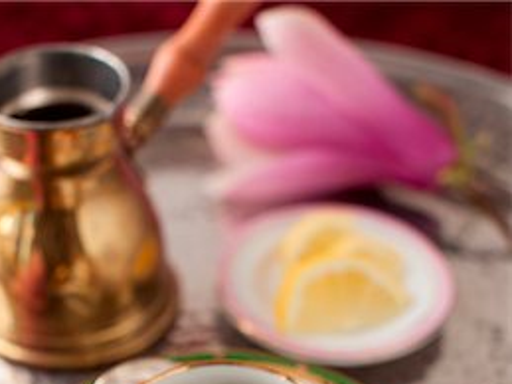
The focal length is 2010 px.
The distance of the lemon slice at 337,297 from pixel 319,286 is about 0.7 centimetres.
Along the camera's viewing axis, the lemon slice at 337,297 is 60.7 centimetres out.
In the real scene, pixel 362,282 and pixel 113,345 are separated by 7.8 centimetres, point to point.
The scene depth at pixel 113,345 is 60.2 centimetres.
The camera sees pixel 6,129 at a depth of 55.9 centimetres.
